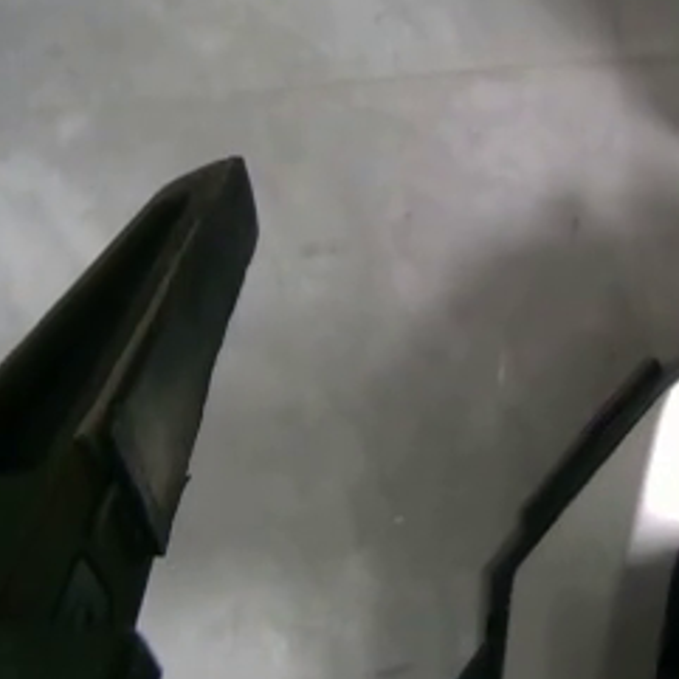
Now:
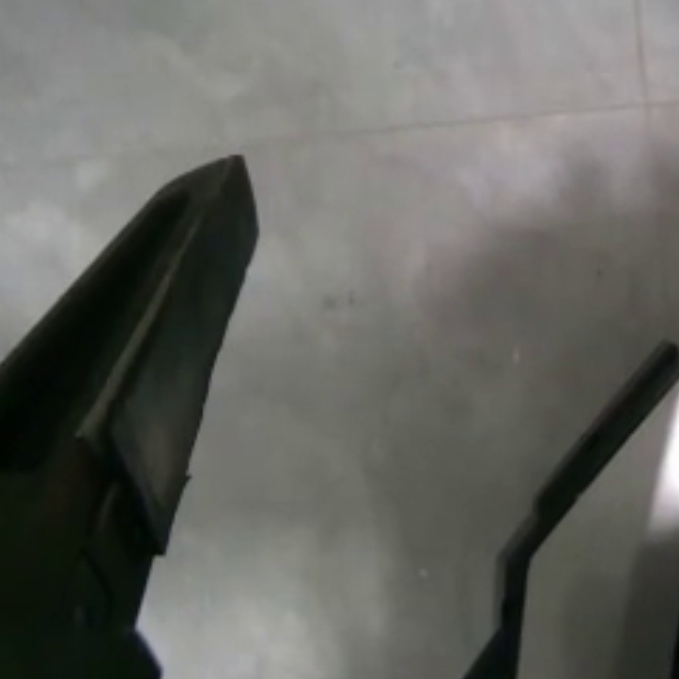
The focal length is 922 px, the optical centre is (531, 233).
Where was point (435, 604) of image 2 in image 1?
[413, 553]
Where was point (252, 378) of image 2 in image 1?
[232, 328]
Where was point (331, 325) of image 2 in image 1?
[310, 275]
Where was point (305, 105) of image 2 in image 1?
[287, 58]
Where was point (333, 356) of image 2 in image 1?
[313, 305]
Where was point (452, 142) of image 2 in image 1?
[431, 95]
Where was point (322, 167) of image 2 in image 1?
[303, 119]
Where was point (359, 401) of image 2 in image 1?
[338, 350]
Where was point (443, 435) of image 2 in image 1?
[422, 384]
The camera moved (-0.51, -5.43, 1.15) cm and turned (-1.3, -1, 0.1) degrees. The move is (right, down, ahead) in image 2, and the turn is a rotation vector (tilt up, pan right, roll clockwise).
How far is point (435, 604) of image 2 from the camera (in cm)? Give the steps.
Same point in image 1: (413, 553)
Lens distortion: small
With the camera's turn undone = (413, 553) rotated by (1.3, 1, -0.1) degrees = (431, 529)
Disparity in y = 529 - 604 = -75 px
Pixels from centre = 529 - 233 = 296 px
Depth = (focal length * move down - pixels from centre * move ahead) / disparity = (922 * (-5.43) - 296 * 1.15) / (-75) = (-5006.46 - 340.4) / (-75) = -5346.86 / (-75) = 71.3 cm
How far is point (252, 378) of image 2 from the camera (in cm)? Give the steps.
Same point in image 1: (232, 328)
Lens distortion: small
With the camera's turn undone = (232, 328) rotated by (1.3, 1, -0.1) degrees = (250, 307)
Disparity in y = 307 - 378 = -71 px
Pixels from centre = 307 - 233 = 74 px
Depth = (focal length * move down - pixels from centre * move ahead) / disparity = (922 * (-5.43) - 74 * 1.15) / (-71) = (-5006.46 - 85.1) / (-71) = -5091.56 / (-71) = 71.7 cm
